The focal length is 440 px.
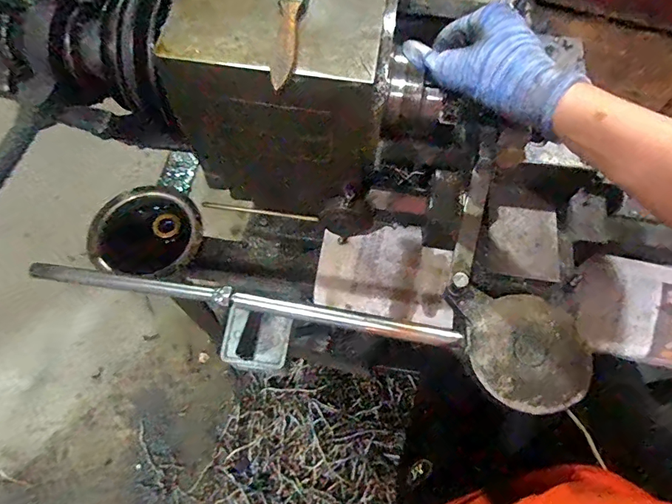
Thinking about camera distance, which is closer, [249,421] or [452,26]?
[452,26]

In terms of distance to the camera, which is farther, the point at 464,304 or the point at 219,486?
the point at 219,486

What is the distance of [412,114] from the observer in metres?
0.403

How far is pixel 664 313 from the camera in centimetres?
54.0

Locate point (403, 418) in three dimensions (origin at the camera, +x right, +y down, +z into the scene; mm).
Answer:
(173, 428, 1125)

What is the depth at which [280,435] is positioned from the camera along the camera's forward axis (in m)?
1.098

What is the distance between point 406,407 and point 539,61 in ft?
3.239

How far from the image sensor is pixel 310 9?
13.99 inches

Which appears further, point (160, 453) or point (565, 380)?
point (160, 453)

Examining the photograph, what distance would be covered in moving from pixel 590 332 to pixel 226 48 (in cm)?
52.0

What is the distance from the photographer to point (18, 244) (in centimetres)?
133.5

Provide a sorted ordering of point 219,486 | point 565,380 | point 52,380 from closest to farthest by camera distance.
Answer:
point 565,380 < point 219,486 < point 52,380

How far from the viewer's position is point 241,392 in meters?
1.194

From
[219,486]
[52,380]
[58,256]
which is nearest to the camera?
[219,486]

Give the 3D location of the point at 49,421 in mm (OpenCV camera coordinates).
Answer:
(-786, 465, 1200)

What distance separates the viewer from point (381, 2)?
360 millimetres

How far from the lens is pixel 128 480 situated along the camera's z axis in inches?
44.58

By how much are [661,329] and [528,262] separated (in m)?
0.265

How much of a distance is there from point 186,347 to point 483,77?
115.2cm

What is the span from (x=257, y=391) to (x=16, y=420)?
0.668m

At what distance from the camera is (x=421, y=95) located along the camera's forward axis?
0.399 m

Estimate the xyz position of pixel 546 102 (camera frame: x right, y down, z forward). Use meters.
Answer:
(0.149, -0.106, 0.311)

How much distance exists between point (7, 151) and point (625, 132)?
502mm
